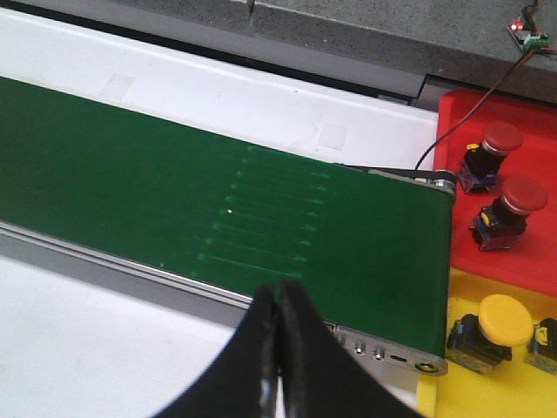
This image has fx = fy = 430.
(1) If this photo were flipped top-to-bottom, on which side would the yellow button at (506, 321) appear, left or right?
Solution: Right
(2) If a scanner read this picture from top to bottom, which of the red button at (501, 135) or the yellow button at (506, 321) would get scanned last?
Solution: The yellow button
